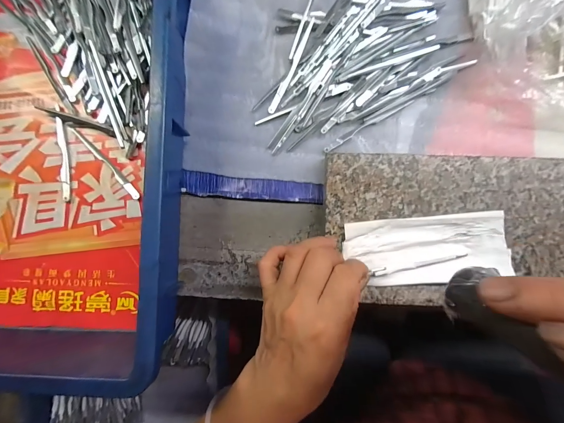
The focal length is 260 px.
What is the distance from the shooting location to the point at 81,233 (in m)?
0.27

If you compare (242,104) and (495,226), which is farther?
(242,104)

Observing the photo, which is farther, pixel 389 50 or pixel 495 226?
pixel 389 50

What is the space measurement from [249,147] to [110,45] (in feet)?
0.54

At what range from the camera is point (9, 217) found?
0.900ft

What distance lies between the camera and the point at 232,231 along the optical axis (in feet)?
0.89

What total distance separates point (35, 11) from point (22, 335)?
1.114ft

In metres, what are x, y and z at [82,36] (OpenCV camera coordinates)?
(-0.201, -0.176, 0.265)

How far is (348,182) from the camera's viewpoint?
238 mm

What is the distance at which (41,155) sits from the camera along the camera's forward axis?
280mm

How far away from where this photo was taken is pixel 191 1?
0.27m

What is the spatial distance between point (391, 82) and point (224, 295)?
270mm

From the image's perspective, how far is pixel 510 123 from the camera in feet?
0.86

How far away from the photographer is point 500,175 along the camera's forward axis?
0.23m

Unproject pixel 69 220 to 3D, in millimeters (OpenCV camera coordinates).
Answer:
(-219, 10, 272)

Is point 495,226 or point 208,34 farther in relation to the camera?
point 208,34

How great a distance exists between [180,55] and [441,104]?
0.27 meters

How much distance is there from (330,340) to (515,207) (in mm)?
203

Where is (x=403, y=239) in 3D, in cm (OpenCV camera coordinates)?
(10.5, 2.4, 22.9)

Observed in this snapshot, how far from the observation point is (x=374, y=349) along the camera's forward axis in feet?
1.36

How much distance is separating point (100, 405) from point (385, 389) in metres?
0.43
